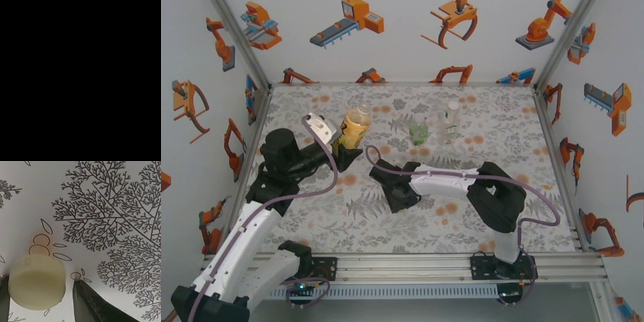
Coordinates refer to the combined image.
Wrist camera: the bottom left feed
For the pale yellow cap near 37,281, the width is 0.03 metres.
